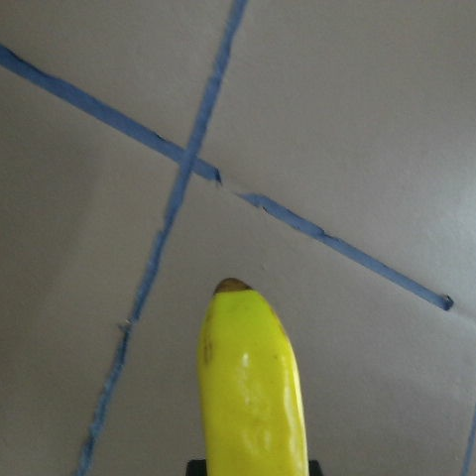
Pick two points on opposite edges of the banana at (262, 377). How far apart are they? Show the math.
True size ≈ 3.2 cm
Opposite edges: (200, 383), (298, 374)
Apparent size = √((298 - 200)² + (383 - 374)²) = 98 px
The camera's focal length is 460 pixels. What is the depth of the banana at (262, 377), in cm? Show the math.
Depth = focal length · true size / apparent size = 460 · 3.2 / 98 = 15.0 cm
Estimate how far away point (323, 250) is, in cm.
35.9
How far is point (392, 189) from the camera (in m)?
0.400
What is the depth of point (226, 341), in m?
0.152
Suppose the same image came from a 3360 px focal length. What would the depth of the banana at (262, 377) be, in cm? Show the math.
Depth = focal length · true size / apparent size = 3360 · 3.2 / 98 = 109.7 cm
